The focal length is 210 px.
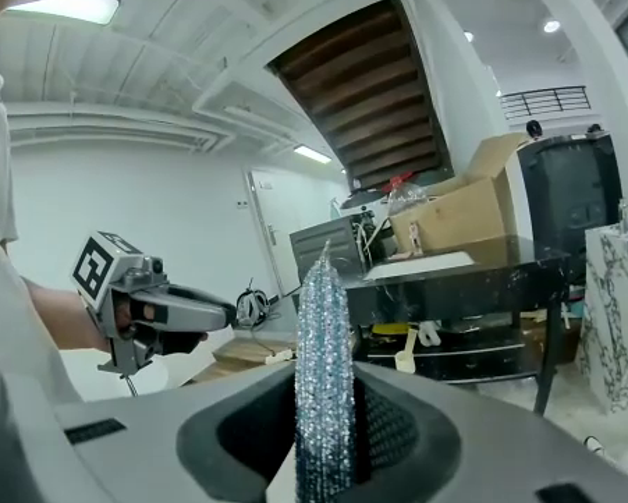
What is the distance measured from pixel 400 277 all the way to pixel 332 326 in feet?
2.27

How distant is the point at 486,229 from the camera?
0.85m

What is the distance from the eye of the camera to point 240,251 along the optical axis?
2.72m

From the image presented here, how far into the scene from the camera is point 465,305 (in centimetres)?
55.4

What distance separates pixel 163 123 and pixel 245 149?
4.887 feet

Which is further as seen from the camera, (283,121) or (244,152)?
(244,152)

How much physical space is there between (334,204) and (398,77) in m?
1.46

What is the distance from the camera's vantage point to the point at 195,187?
7.649 ft

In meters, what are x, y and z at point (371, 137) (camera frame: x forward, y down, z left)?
(2.352, -1.402, -0.680)

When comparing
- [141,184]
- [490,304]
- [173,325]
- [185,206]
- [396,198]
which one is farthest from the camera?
[185,206]

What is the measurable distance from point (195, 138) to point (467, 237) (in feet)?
9.60

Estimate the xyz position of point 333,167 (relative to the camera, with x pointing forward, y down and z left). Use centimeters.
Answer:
(491.8, -203.0, -45.7)

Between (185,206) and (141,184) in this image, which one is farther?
(185,206)

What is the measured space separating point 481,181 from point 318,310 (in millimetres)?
1112

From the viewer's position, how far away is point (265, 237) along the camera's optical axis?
313.3 cm

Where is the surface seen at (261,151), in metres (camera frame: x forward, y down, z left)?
(3.234, -1.631, 0.868)

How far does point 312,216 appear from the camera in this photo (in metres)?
4.24

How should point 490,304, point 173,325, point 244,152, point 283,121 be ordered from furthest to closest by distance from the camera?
point 244,152 → point 283,121 → point 490,304 → point 173,325

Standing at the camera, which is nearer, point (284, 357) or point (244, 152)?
point (284, 357)

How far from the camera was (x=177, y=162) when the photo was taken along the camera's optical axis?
216.5cm

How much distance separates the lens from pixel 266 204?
10.693 ft

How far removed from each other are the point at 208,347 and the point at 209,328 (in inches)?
89.53

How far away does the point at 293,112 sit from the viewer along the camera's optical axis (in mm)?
2406
